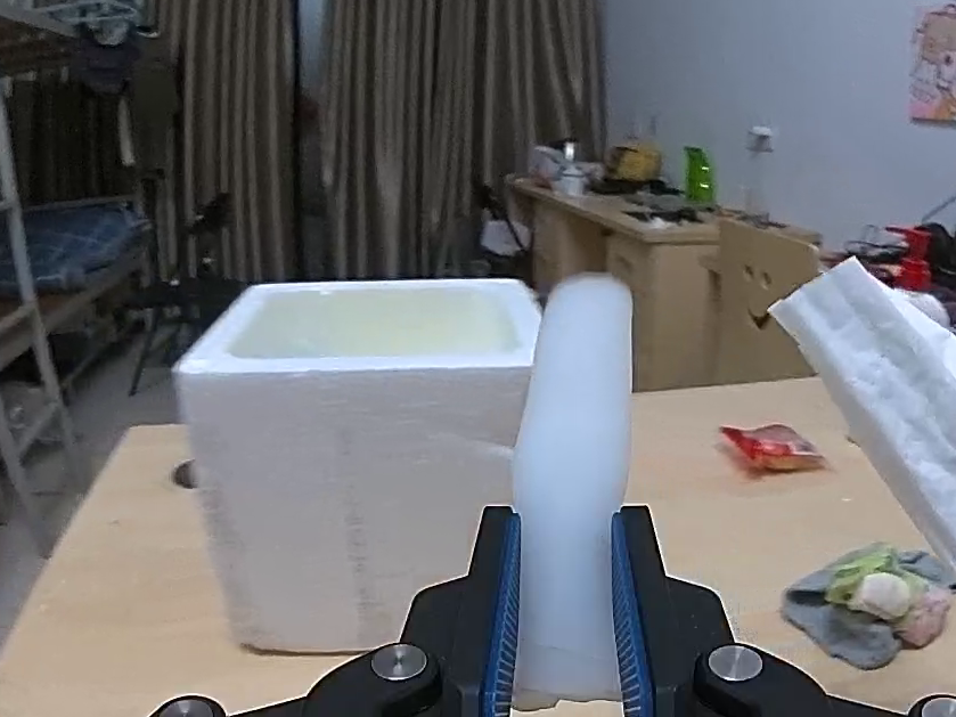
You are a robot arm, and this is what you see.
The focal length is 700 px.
(1) Depth of the white styrofoam box from the viewer?
Solution: 28.9 centimeters
(2) Depth of the soft white foam tube from the viewer?
Solution: 13.1 centimeters
(3) Tell me if the soft white foam tube is wider than 0.9 centimeters.
Solution: Yep
